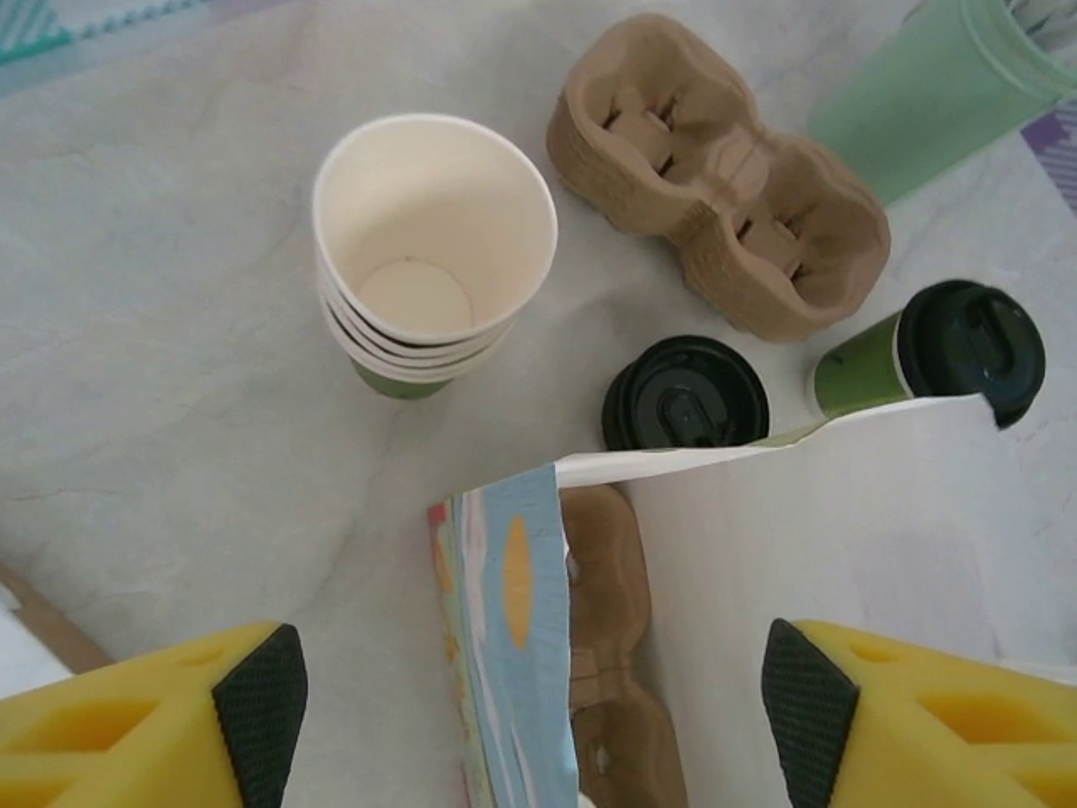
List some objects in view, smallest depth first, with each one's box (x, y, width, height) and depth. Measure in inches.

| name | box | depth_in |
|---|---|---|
| cardboard box | [431, 399, 634, 409] | 7.2 |
| white paper cup stack | [313, 114, 244, 285] | 10.8 |
| cardboard box | [0, 564, 113, 111] | 11.8 |
| black plastic cup lid | [899, 281, 148, 147] | 13.9 |
| green paper cup | [809, 279, 238, 149] | 13.9 |
| brown cardboard cup carrier | [560, 486, 128, 322] | 14.2 |
| black plastic cup lid | [602, 337, 167, 114] | 15.5 |
| light green plastic cup | [808, 0, 269, 204] | 15.6 |
| brown cardboard cup carrier | [547, 13, 343, 329] | 16.3 |

